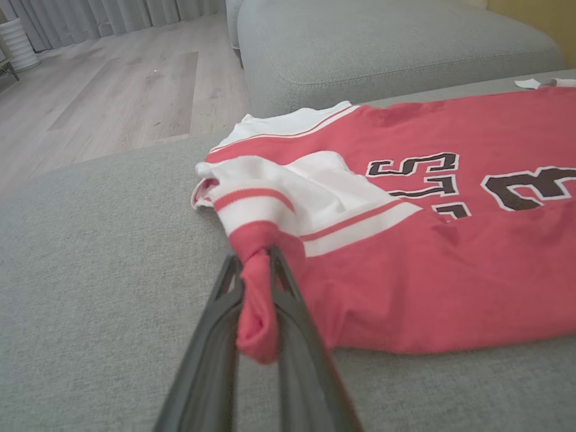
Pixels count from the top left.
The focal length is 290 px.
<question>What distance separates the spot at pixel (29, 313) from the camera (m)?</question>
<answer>Estimated at 0.169 m.</answer>
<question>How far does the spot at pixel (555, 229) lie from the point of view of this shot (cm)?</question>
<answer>About 17.3 cm.</answer>
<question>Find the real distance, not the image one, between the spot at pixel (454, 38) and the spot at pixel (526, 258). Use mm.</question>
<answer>approx 552 mm</answer>
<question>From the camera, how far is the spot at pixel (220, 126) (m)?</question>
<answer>1.168 m or so.</answer>
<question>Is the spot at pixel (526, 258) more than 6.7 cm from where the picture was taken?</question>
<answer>Yes</answer>
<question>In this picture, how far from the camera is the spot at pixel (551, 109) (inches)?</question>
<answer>Close to 11.0 in.</answer>
